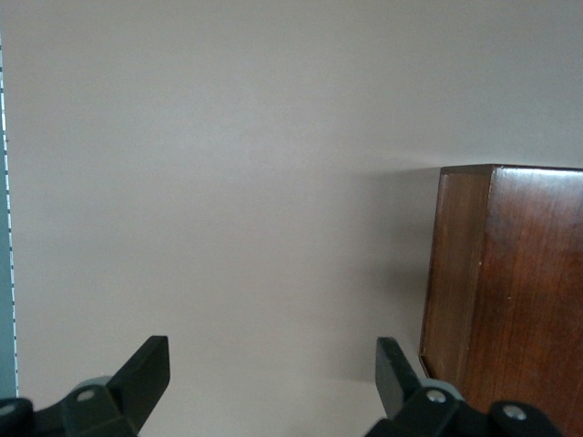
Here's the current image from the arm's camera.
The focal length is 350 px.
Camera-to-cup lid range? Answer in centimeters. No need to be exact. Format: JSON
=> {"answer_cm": null}
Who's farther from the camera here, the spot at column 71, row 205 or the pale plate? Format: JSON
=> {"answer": null}
